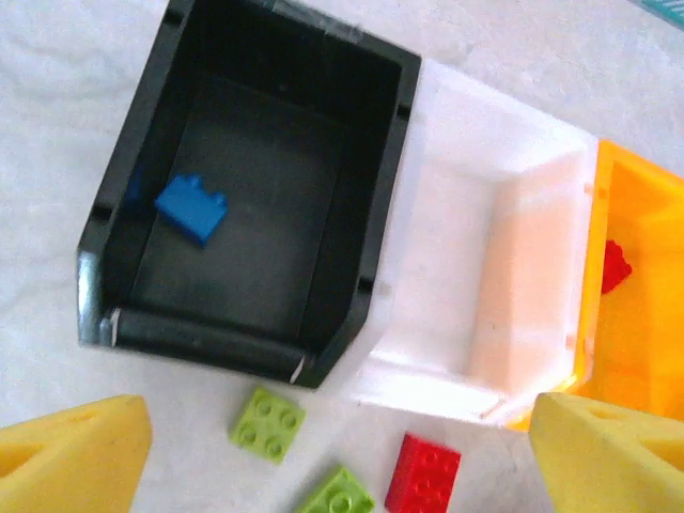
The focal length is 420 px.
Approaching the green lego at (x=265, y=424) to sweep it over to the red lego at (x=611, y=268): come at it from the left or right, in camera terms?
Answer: left
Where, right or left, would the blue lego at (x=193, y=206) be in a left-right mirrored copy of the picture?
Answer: right
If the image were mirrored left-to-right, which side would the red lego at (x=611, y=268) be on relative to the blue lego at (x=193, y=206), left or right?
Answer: left
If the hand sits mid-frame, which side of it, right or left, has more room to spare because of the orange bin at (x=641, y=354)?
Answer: left
